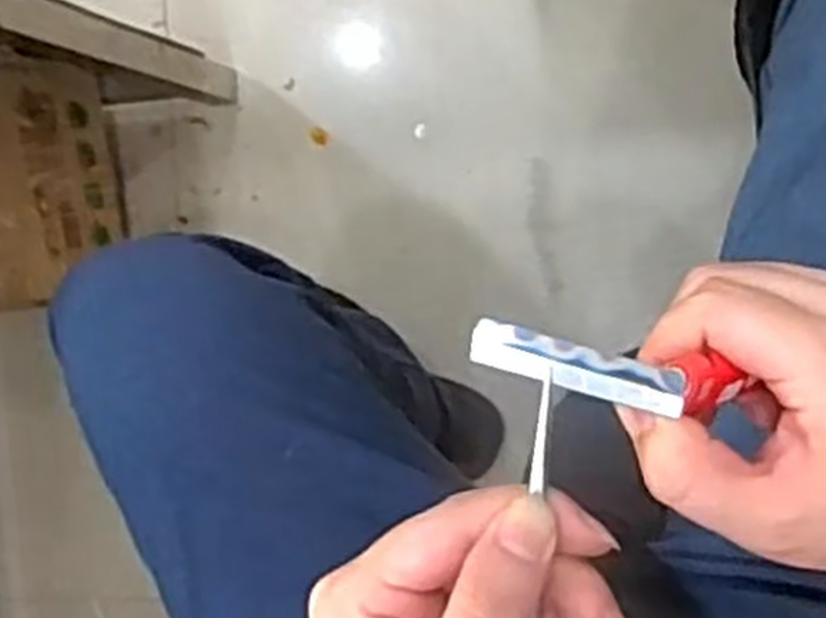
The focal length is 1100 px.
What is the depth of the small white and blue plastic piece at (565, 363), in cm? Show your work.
Edges: (470, 339), (685, 399)
Real size ≈ 5.9 cm
Size in pixels = √((685 - 470)² + (399 - 339)²) = 223 px
Distance = focal length · real size / size in pixels = 1100 · 5.9 / 223 = 29.1 cm
